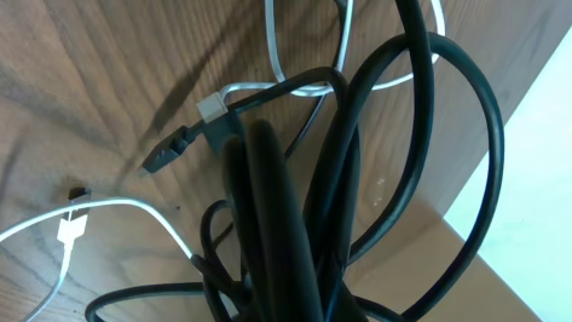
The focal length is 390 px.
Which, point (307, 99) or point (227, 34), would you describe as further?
point (307, 99)

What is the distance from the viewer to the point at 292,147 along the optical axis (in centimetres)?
30.1

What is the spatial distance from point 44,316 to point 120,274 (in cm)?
5.5

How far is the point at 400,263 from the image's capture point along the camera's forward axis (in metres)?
0.994

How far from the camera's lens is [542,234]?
2.468 ft

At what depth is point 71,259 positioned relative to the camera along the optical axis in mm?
254

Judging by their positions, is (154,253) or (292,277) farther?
(154,253)

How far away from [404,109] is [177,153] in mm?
241

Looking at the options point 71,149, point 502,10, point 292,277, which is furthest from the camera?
point 502,10

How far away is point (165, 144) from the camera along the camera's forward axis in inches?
8.61

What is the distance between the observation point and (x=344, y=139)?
0.109 m

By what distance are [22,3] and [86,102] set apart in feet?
0.166

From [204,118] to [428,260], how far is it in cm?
91.4

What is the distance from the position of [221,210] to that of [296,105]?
0.340 feet

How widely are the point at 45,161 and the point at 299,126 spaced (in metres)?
0.163

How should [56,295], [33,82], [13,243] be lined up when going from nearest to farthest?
[33,82]
[13,243]
[56,295]

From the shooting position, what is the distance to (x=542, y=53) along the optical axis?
50.4 cm

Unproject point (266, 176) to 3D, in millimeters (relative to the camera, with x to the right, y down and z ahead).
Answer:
(-4, 3, 79)

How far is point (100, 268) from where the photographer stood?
11.01 inches

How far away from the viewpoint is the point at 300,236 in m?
0.072

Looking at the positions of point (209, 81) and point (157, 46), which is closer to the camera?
point (157, 46)

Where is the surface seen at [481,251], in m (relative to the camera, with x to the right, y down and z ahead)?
(0.488, 0.224, 0.957)

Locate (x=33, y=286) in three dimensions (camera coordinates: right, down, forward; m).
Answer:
(-0.158, 0.078, 0.252)
